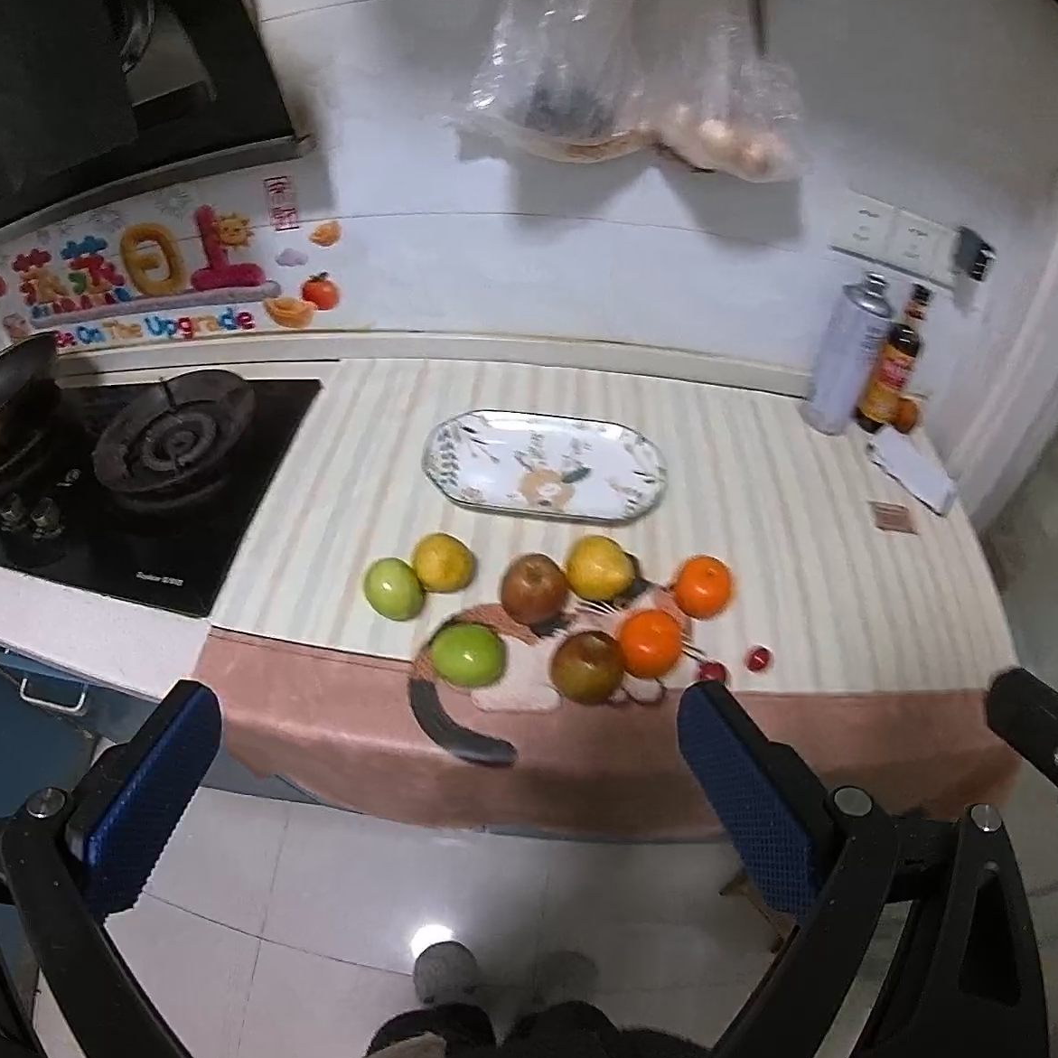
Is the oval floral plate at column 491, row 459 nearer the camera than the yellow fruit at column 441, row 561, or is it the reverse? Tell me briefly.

The closer one is the yellow fruit.

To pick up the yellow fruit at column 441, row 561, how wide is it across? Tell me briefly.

Maybe 0.061 metres.

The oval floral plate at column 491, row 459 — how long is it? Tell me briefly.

0.283 metres.

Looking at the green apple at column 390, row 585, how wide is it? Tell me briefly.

Close to 0.051 metres.

